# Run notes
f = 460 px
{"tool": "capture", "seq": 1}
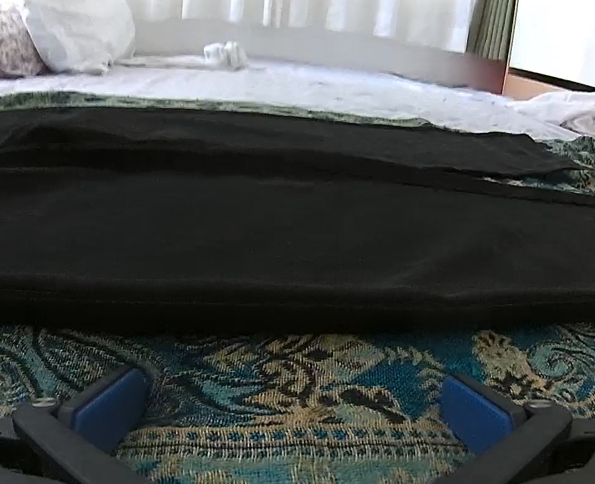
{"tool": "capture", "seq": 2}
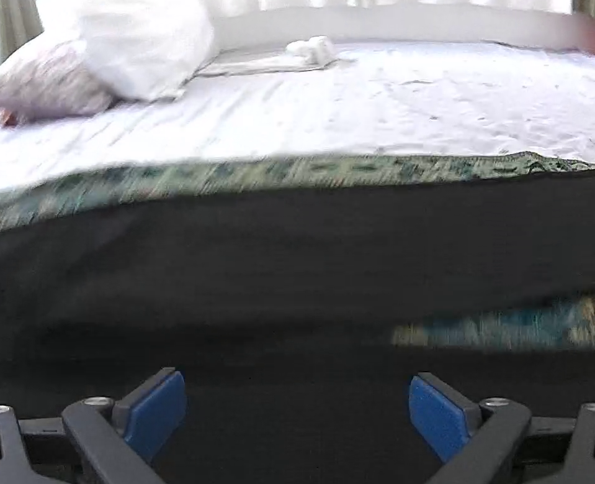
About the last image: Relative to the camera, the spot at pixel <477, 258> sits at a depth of 36.3 centimeters.
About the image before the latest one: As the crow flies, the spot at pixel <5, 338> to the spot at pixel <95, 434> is 8.2 centimeters.
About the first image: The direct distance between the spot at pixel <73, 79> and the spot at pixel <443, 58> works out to 143.5 centimeters.
